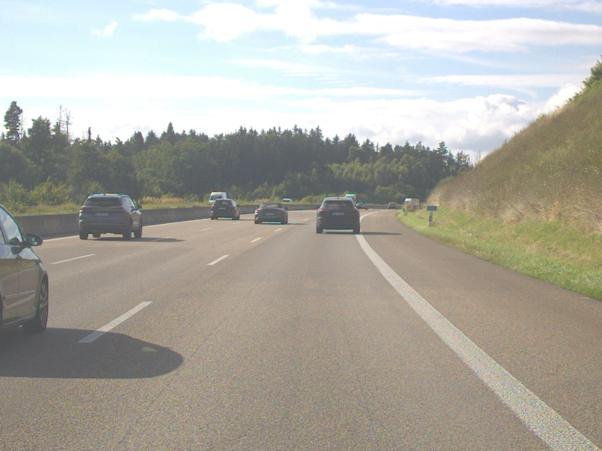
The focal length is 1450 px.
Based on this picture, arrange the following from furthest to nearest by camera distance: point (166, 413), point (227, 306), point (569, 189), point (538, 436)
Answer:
point (569, 189)
point (227, 306)
point (166, 413)
point (538, 436)

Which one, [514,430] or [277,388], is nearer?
[514,430]

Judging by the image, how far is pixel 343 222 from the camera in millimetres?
62613

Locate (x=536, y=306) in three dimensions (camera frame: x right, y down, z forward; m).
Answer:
(3.36, 1.15, 20.75)

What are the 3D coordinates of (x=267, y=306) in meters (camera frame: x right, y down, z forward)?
(-0.47, 1.13, 20.45)

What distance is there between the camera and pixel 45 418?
10146 millimetres

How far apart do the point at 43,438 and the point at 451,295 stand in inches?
567

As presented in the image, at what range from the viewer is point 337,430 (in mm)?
9661

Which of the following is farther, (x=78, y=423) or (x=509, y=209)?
(x=509, y=209)

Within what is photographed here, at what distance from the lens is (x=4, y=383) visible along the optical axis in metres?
12.1

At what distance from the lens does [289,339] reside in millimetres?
15879

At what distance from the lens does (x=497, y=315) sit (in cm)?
1914

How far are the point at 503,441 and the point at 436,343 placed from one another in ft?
20.2

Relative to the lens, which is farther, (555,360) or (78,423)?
(555,360)

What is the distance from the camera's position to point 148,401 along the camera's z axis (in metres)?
11.0

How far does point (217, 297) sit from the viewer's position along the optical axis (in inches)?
876

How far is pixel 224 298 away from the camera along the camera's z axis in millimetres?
22125

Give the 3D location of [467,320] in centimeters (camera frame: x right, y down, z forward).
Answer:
(215, 122, 1871)

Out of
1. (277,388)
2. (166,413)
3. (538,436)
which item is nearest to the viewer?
(538,436)

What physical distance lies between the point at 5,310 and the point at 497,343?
5267 millimetres

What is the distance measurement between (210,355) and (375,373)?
2030 millimetres

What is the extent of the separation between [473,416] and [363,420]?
0.81m

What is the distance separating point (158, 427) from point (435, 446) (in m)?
1.99
